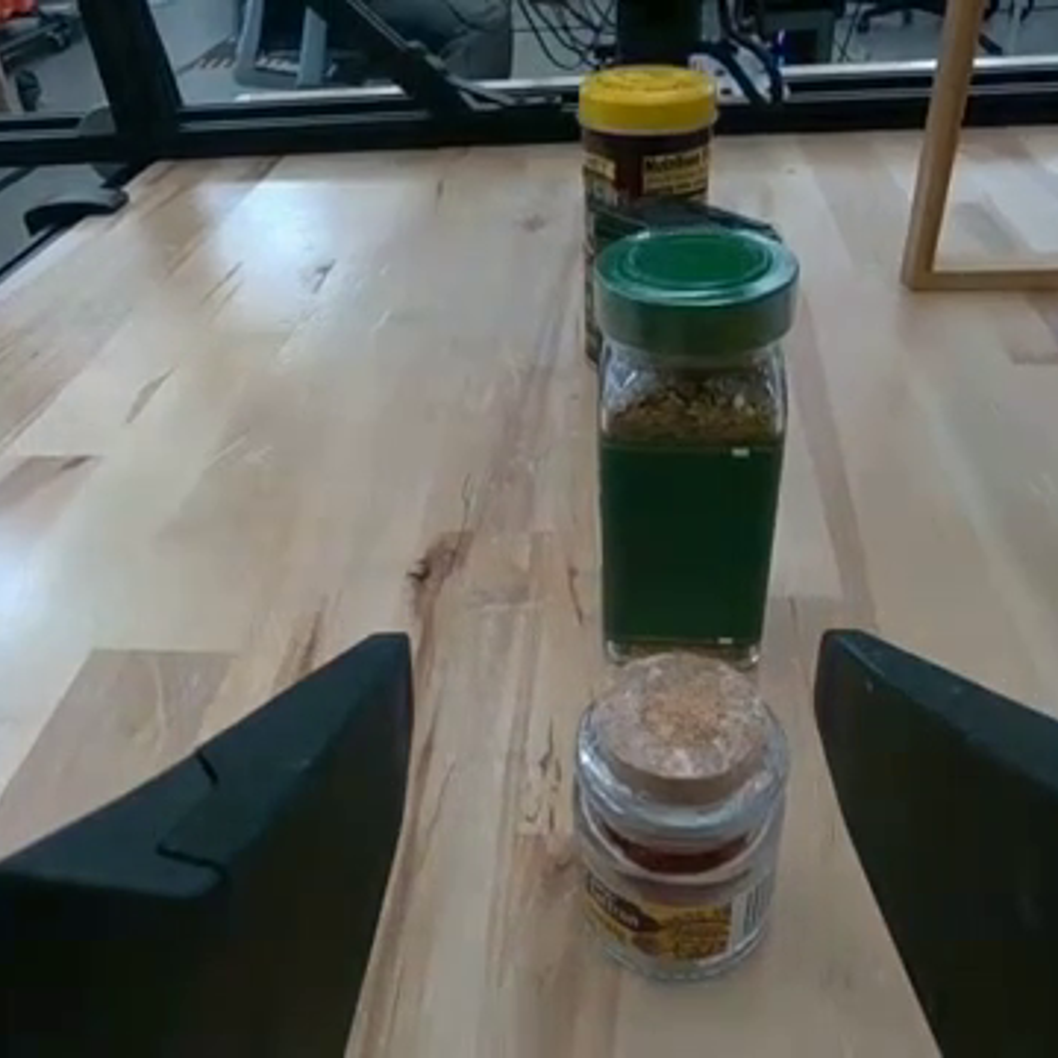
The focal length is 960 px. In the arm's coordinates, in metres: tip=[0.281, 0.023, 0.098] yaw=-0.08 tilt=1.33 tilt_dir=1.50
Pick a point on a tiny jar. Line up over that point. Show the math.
Tiny jar: pixel (680, 809)
Going straight down, the gripper lands: below the image
Gap right in the image: about 0.014 m
Gap up in the image: about 0.031 m
Image right, in the arm's axes = (cos(yaw), sin(yaw)) = (cos(-0.08), sin(-0.08)) = (0.997, -0.080)
Image up, in the arm's axes = (-sin(yaw), cos(yaw)) = (0.080, 0.997)
Move = gap right * image right + gap up * image up = 0.014 * (0.997, -0.080) + 0.031 * (0.080, 0.997) = (0.016, 0.030) m
Target = tip + move = (0.281, 0.023) + (0.016, 0.030) = (0.297, 0.053) m
Distance to move = sqrt(0.016^2 + 0.030^2) = 0.034 m
Already lined up (within 0.02 m)? 0.034 >= 0.02, so no
